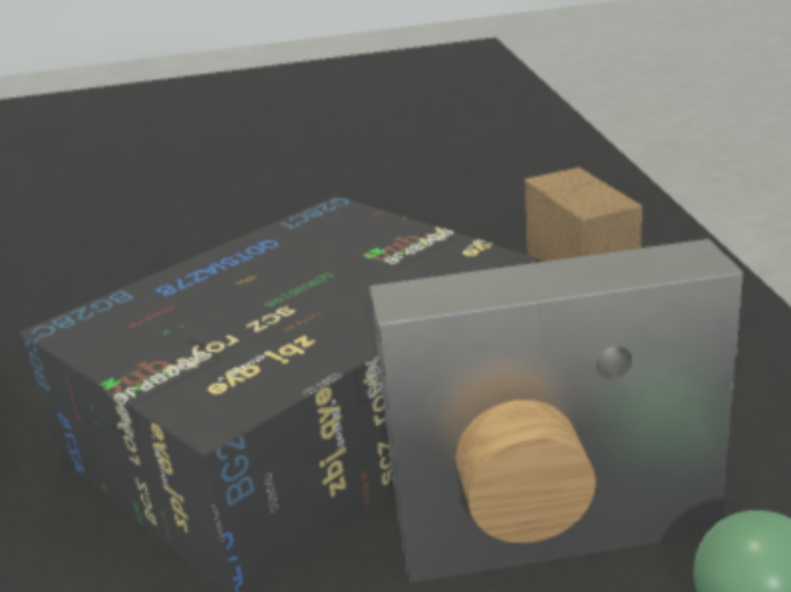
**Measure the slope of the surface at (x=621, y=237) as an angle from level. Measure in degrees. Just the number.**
90

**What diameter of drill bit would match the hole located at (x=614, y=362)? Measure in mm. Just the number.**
15

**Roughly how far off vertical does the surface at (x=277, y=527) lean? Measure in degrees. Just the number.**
0

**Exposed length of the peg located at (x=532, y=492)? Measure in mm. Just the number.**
26

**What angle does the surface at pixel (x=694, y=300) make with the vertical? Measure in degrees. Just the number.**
0

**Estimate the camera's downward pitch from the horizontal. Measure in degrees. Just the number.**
27

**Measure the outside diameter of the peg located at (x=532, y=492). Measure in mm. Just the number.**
49

